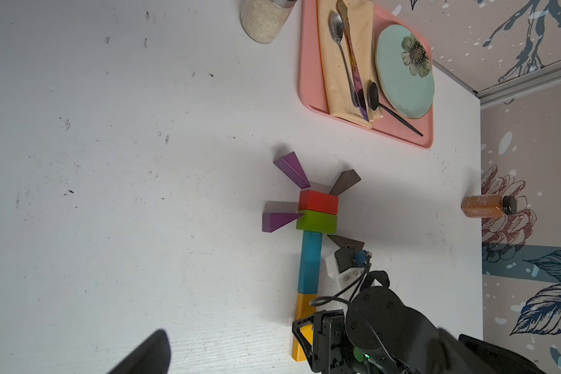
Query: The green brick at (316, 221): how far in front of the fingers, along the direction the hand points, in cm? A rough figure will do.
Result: 29 cm
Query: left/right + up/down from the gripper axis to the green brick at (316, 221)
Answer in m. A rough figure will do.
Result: 0.03 m right and 0.14 m down
